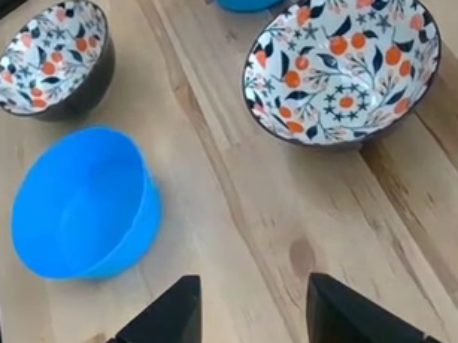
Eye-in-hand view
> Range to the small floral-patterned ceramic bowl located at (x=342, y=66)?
346mm
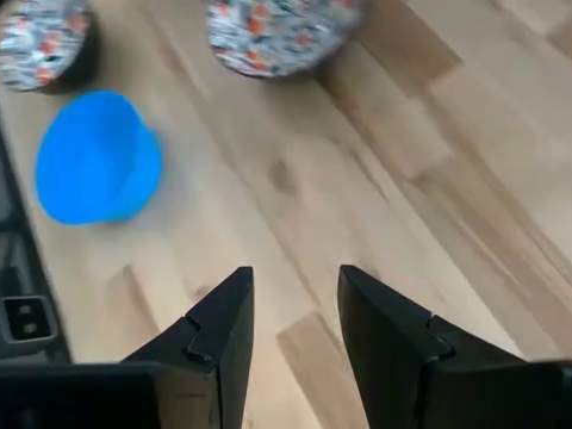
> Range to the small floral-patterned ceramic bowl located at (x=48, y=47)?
420mm
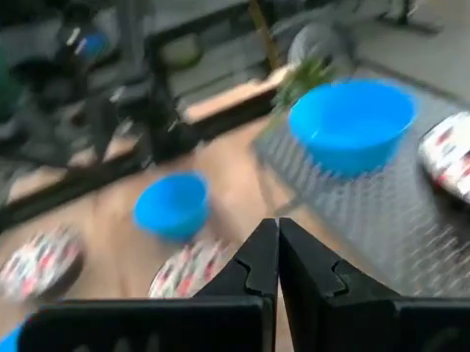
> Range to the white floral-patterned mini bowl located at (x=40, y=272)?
476mm
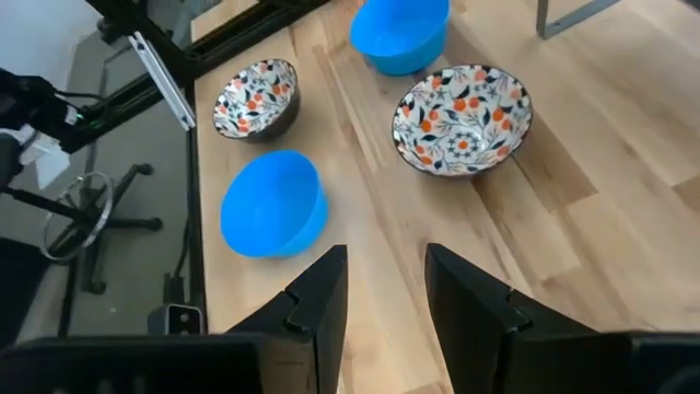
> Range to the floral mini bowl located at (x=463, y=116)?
362mm
